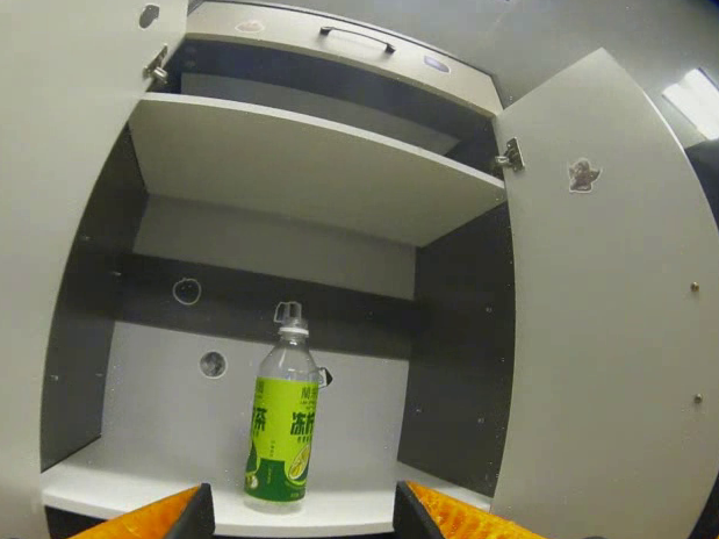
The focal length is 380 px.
Can you estimate how wide the green label actually is in mm? Roughly is fine.
Roughly 52 mm.
Could you estimate how far the green label is from the camera in mm? Roughly is fine.
Looks like 313 mm.
